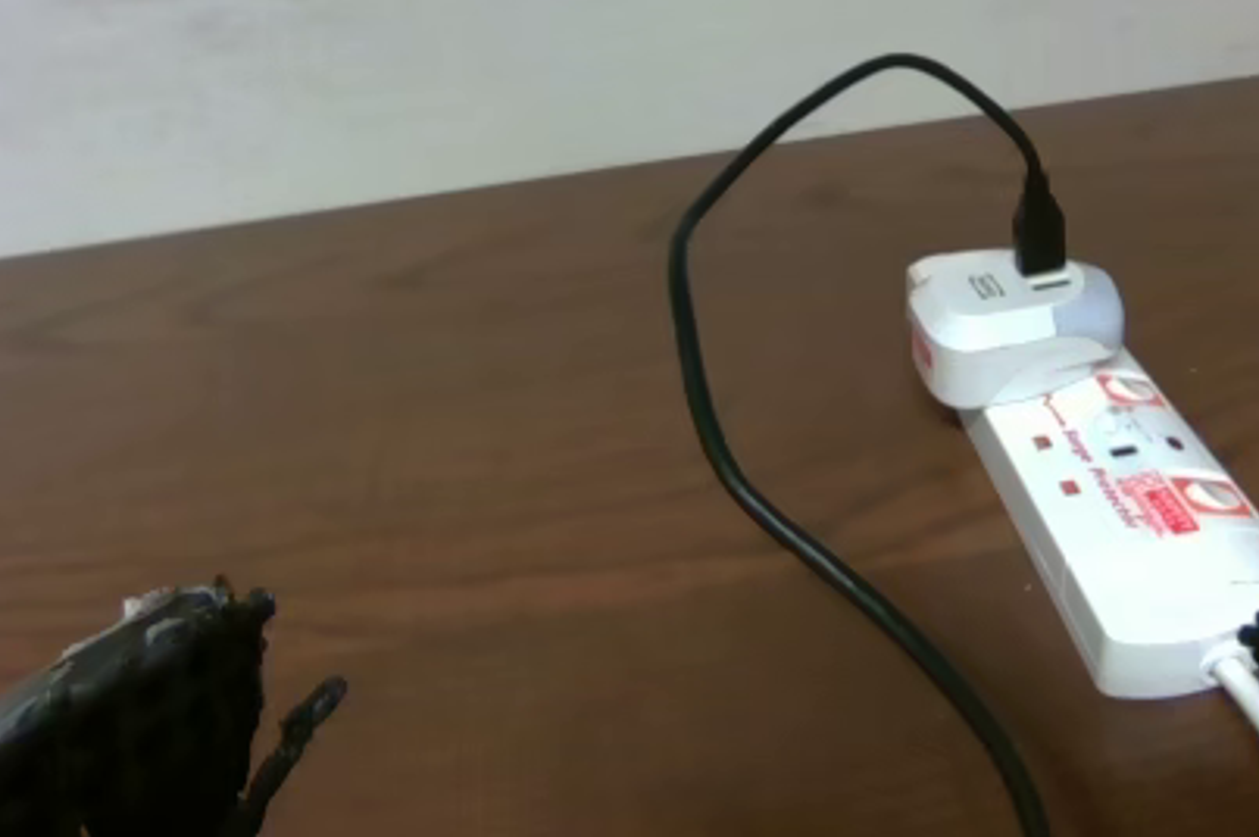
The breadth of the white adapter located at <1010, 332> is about 0.050m.
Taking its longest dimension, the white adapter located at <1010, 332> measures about 0.071m.
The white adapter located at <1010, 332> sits 0.338m from the camera.
